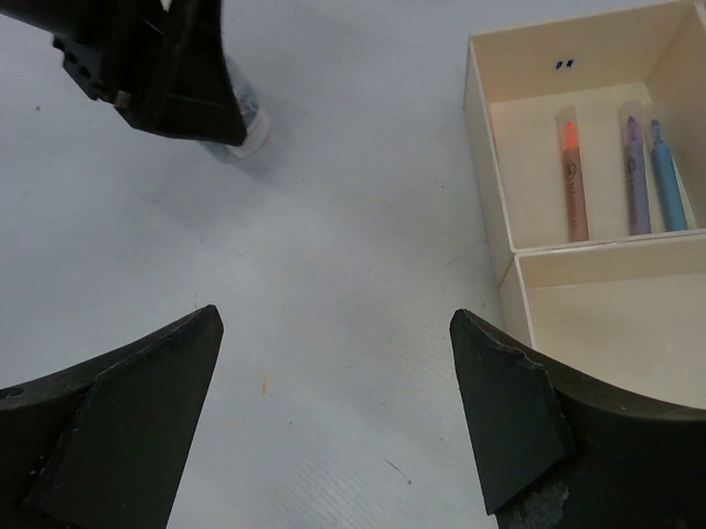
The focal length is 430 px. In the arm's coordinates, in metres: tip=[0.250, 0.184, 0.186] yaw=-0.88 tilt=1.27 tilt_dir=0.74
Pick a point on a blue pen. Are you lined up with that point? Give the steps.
Blue pen: at (670, 198)
Where the gripper would land if it went straight down: (385, 381)
Offset right in the image ≈ 0.205 m
Offset up in the image ≈ 0.120 m
Image right, in the arm's axes = (cos(yaw), sin(yaw)) = (cos(-0.88), sin(-0.88)) = (0.637, -0.771)
Image up, in the arm's axes = (-sin(yaw), cos(yaw)) = (0.771, 0.637)
Move = offset right * image right + offset up * image up = 0.205 * (0.637, -0.771) + 0.120 * (0.771, 0.637) = (0.223, -0.082) m
New position = tip + move = (0.250, 0.184) + (0.223, -0.082) = (0.473, 0.102) m
Distance to move = sqrt(0.223^2 + (-0.082)^2) = 0.238 m
Lined up (within 0.02 m)? 0.238 >= 0.02, so no
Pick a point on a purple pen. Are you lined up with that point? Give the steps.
Purple pen: at (631, 112)
Where the gripper would land if it went straight down: (385, 381)
Offset right in the image ≈ 0.198 m
Offset up in the image ≈ 0.197 m
Image right, in the arm's axes = (cos(yaw), sin(yaw)) = (cos(-0.88), sin(-0.88)) = (0.637, -0.771)
Image up, in the arm's axes = (-sin(yaw), cos(yaw)) = (0.771, 0.637)
Move = offset right * image right + offset up * image up = 0.198 * (0.637, -0.771) + 0.197 * (0.771, 0.637) = (0.278, -0.027) m
New position = tip + move = (0.250, 0.184) + (0.278, -0.027) = (0.528, 0.157) m
Distance to move = sqrt(0.278^2 + (-0.027)^2) = 0.279 m
Lined up (within 0.02 m)? 0.279 >= 0.02, so no
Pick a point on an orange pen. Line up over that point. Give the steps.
Orange pen: at (567, 115)
Where the gripper would land if it went straight down: (385, 381)
Offset right in the image ≈ 0.153 m
Offset up in the image ≈ 0.203 m
Image right, in the arm's axes = (cos(yaw), sin(yaw)) = (cos(-0.88), sin(-0.88)) = (0.637, -0.771)
Image up, in the arm's axes = (-sin(yaw), cos(yaw)) = (0.771, 0.637)
Move = offset right * image right + offset up * image up = 0.153 * (0.637, -0.771) + 0.203 * (0.771, 0.637) = (0.254, 0.011) m
New position = tip + move = (0.250, 0.184) + (0.254, 0.011) = (0.504, 0.195) m
Distance to move = sqrt(0.254^2 + 0.011^2) = 0.254 m
Already lined up (within 0.02 m)? 0.254 >= 0.02, so no
